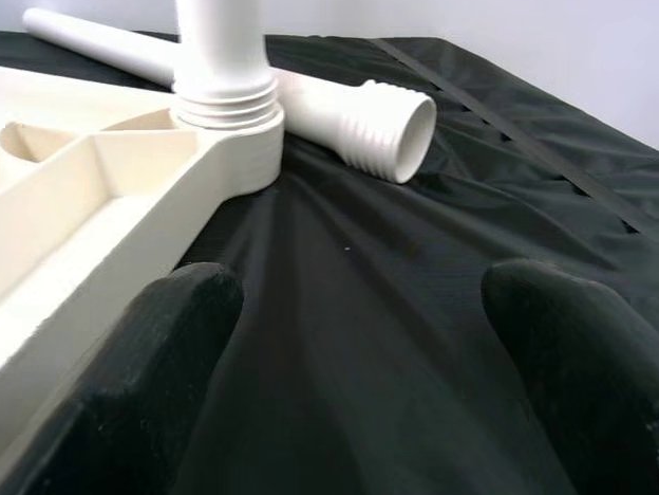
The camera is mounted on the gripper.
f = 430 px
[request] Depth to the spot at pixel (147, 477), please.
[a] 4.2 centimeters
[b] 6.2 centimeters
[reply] b
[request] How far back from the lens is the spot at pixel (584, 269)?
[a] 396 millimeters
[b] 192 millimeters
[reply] b
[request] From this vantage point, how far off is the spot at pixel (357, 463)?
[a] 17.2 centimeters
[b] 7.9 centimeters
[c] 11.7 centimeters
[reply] c
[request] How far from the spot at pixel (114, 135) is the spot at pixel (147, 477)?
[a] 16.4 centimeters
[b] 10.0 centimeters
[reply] a
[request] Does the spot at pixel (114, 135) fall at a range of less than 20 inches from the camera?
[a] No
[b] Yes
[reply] b
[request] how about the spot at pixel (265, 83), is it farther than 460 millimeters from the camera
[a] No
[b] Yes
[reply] a
